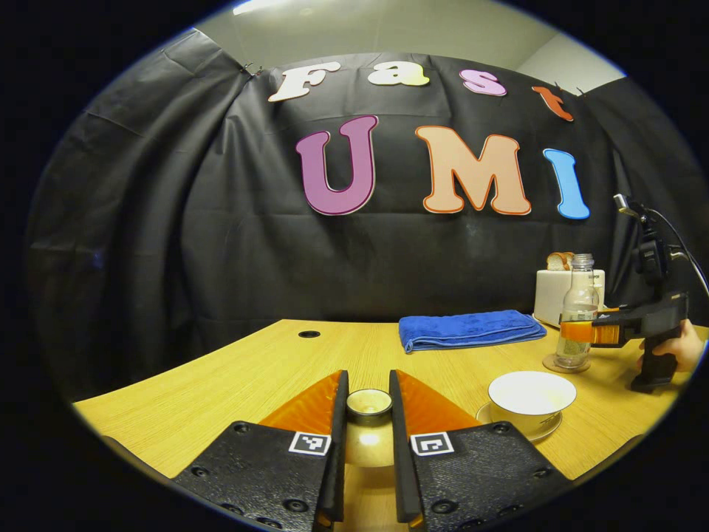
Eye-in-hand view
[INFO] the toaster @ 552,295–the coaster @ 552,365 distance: 29.3 cm
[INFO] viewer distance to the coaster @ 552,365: 24.1 cm
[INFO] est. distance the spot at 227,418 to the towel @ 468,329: 49.6 cm
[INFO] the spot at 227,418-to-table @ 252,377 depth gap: 11.4 cm
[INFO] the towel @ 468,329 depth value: 47.3 cm
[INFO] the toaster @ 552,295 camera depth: 44.2 cm
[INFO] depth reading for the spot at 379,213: 64.0 cm
